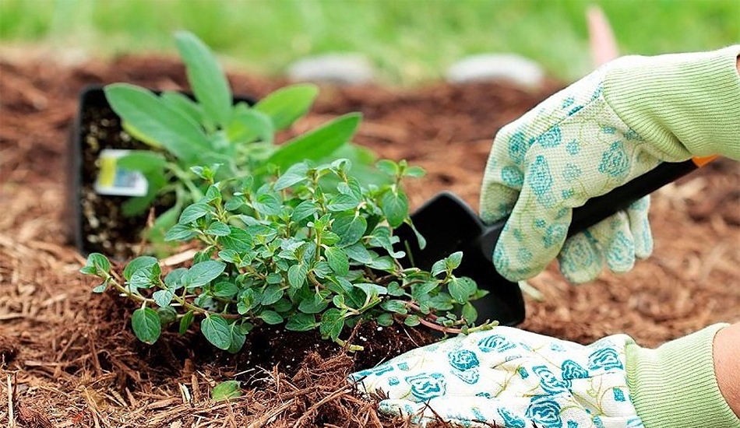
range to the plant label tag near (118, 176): 42.9 inches
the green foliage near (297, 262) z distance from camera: 30.8 inches
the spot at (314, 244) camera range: 30.7 inches
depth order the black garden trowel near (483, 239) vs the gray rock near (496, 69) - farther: the gray rock
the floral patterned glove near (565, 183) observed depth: 32.3 inches
